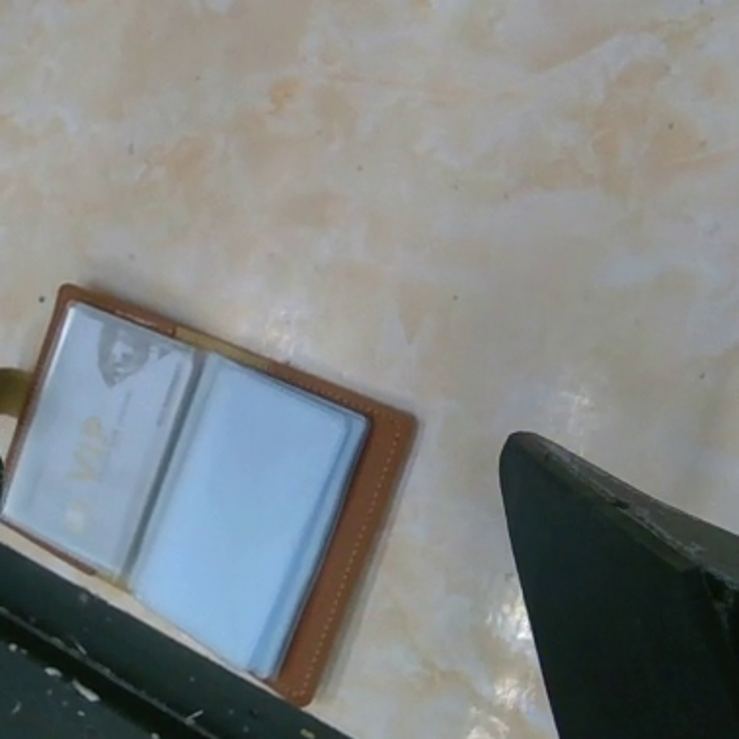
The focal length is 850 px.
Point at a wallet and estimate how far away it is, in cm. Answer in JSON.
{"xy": [205, 468], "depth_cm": 30.5}
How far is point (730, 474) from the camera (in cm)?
23.2
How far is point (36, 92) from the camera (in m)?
0.384
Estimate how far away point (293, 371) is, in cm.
29.9
